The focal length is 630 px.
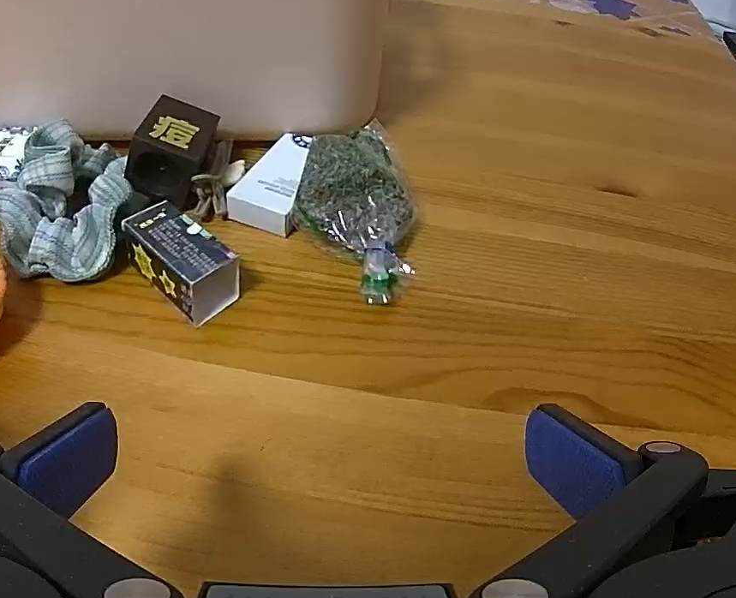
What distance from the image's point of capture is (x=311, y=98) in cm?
30.5

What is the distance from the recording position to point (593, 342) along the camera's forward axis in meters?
0.25

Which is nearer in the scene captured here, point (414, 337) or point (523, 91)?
point (414, 337)

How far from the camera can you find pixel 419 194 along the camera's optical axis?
12.35 inches

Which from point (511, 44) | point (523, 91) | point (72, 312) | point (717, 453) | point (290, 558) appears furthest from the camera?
point (511, 44)

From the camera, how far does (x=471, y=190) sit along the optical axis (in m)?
0.32

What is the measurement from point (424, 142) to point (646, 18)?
13.26 inches

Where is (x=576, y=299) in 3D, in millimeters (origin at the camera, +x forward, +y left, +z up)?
(269, -90, -1)

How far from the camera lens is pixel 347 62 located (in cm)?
29.5

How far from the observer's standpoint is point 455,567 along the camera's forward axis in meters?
0.19

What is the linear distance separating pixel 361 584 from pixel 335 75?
22.7cm

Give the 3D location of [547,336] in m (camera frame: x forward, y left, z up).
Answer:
(0.254, -0.073, -0.016)

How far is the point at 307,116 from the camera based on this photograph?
0.31 metres

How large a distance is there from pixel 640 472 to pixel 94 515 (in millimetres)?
170

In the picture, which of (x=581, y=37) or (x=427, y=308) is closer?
(x=427, y=308)

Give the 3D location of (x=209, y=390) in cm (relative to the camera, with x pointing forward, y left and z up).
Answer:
(22.9, 5.8, -3.4)

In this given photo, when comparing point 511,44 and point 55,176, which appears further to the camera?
point 511,44

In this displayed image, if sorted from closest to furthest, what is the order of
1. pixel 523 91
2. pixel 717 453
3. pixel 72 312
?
pixel 717 453 → pixel 72 312 → pixel 523 91

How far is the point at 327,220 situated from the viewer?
0.27 metres

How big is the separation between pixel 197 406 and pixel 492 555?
11.5 cm

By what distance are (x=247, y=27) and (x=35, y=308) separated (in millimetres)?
158

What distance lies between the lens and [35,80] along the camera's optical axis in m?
0.29

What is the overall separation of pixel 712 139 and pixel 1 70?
1.429 ft
